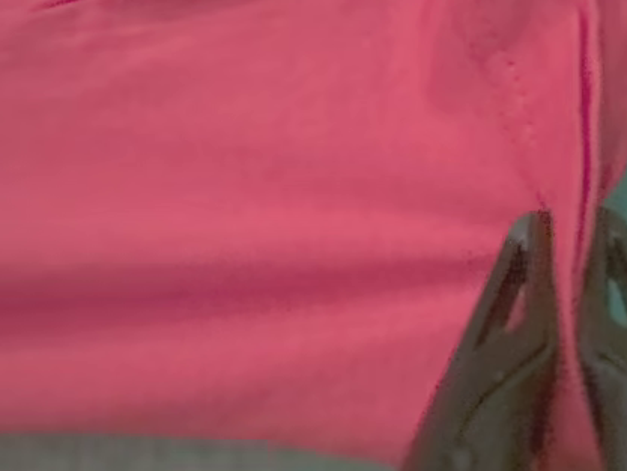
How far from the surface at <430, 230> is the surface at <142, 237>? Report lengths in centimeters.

~4.6 cm

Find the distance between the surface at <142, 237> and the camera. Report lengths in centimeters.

~13.0 cm

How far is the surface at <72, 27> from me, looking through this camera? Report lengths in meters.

~0.146 m

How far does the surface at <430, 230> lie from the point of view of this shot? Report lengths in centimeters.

~11.0 cm

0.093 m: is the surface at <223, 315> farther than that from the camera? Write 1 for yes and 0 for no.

1

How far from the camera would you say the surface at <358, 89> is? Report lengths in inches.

~4.8 in

